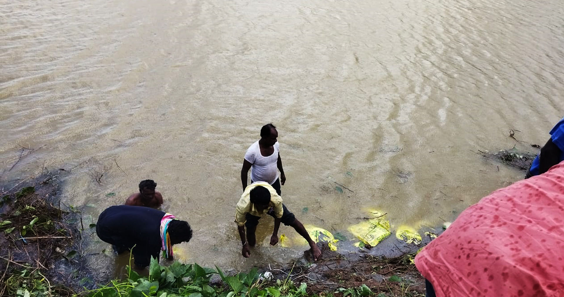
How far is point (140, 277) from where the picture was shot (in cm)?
284

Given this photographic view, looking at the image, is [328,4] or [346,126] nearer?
[346,126]

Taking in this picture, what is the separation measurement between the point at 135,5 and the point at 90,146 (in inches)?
274

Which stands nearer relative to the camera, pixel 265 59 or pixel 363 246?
pixel 363 246

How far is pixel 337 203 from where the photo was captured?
15.7 feet

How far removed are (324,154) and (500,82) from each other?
4846mm

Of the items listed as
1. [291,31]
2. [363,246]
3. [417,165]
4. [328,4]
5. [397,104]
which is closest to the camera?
[363,246]

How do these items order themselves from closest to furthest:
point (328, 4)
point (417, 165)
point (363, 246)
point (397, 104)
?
point (363, 246)
point (417, 165)
point (397, 104)
point (328, 4)

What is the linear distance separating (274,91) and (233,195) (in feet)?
9.49

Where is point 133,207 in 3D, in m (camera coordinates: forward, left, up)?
(3.41, 1.33, -0.53)

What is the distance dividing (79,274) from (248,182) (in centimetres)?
219

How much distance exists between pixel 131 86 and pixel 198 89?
1233mm

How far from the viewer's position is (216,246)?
4117 millimetres

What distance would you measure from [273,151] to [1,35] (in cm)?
828

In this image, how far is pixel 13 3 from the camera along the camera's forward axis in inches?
419

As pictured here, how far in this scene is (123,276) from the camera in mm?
3697

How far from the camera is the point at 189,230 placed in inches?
123

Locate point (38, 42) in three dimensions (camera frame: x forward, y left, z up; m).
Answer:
(8.48, 5.43, 2.38)

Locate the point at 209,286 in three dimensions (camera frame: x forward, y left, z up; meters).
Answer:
(2.72, 0.52, -0.99)

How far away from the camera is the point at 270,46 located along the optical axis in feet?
29.2

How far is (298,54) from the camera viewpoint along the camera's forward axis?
859 centimetres

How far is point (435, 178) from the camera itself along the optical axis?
5.34m
